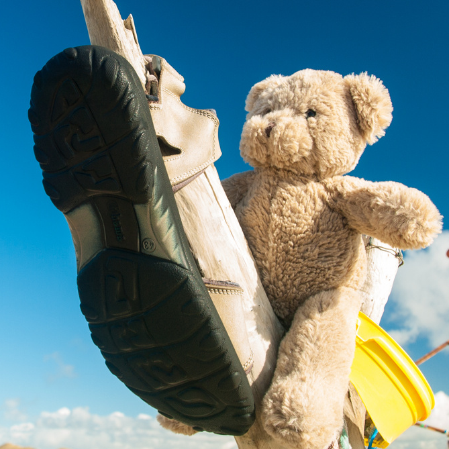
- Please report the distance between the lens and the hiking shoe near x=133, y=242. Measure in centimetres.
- about 43.5 cm
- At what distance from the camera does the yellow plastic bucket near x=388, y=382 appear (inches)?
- about 21.9 in
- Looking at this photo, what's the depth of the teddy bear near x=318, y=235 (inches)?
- about 20.9 in
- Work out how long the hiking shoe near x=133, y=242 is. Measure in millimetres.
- about 282 mm
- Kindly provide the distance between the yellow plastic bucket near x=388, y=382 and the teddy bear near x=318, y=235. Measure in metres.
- about 0.151 m
